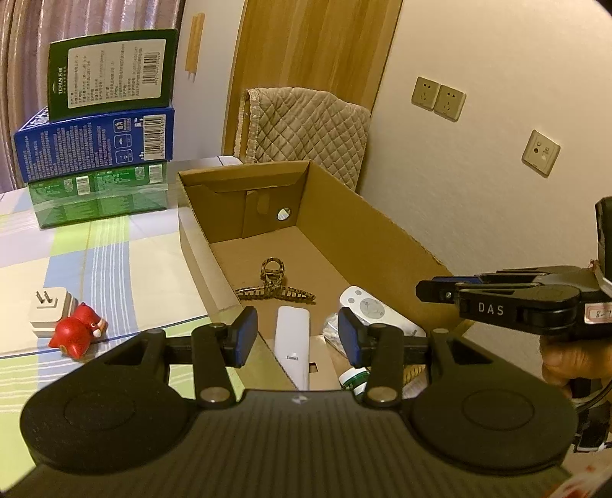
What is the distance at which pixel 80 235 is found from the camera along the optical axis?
14.82 inches

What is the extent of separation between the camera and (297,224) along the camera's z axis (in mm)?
512

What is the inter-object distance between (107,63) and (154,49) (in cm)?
7.2

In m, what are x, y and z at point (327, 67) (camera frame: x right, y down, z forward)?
(0.080, -0.491, 0.690)

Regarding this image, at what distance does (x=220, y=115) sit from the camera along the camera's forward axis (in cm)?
67.5

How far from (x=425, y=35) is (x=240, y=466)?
971 millimetres

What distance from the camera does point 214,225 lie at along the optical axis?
1.361 ft

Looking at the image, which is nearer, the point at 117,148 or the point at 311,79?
the point at 117,148

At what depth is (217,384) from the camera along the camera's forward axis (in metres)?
0.064

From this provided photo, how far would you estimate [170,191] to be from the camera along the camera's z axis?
1.721ft

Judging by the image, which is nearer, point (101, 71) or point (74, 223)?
point (101, 71)

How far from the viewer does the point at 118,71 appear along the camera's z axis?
11.52 inches

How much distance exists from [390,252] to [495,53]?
65.4cm

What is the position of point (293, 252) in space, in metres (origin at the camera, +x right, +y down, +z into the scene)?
(-0.009, 0.014, 0.461)

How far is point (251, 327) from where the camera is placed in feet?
0.406

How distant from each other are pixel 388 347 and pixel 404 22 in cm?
98.8

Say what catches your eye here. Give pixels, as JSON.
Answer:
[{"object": "cardboard box", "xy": [199, 245]}, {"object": "white plug", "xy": [50, 312]}]

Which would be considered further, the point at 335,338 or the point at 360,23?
the point at 360,23
